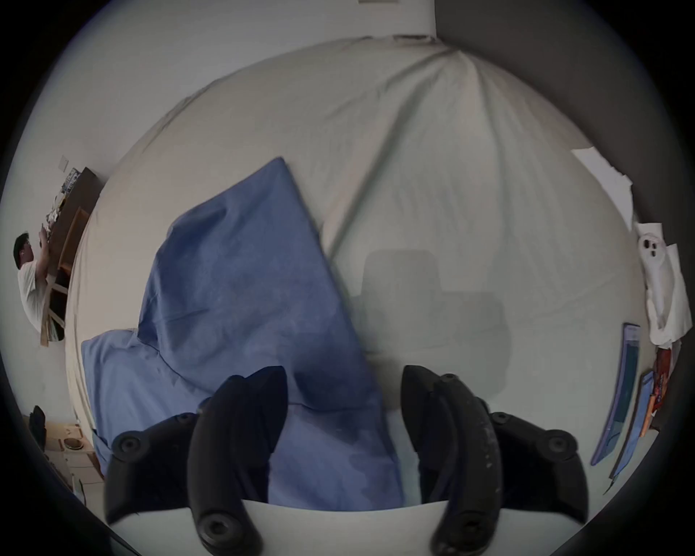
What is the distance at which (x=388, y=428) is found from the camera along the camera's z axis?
102mm

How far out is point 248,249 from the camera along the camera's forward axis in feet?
0.500

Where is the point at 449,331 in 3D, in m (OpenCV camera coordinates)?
(0.061, 0.032, 0.112)

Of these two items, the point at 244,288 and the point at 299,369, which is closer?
the point at 299,369

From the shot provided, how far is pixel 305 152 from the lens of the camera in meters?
0.179

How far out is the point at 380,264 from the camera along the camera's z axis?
0.131 metres

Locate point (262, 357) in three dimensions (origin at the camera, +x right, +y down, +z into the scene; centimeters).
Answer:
(-6.4, 6.0, 14.1)

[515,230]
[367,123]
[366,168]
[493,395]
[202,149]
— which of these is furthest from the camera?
[202,149]

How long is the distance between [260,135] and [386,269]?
23.9 cm

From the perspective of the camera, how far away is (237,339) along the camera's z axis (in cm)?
16.7

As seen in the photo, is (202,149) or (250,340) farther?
(202,149)

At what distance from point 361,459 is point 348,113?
12.94 inches

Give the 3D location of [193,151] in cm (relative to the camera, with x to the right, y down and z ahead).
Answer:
(-26.4, -21.7, 24.0)

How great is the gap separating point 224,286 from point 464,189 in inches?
8.41

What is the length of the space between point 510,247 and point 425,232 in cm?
6.8

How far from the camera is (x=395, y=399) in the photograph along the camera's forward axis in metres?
0.106

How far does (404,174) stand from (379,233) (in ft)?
0.203

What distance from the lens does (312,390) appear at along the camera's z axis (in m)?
0.114

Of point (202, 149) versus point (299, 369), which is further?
point (202, 149)

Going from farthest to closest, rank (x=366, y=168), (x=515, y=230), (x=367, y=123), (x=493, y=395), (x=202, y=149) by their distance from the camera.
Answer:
(x=202, y=149)
(x=367, y=123)
(x=366, y=168)
(x=515, y=230)
(x=493, y=395)

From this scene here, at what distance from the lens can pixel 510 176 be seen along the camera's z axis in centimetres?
13.9

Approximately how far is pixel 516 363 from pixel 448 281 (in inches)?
2.92

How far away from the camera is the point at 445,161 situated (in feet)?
0.498
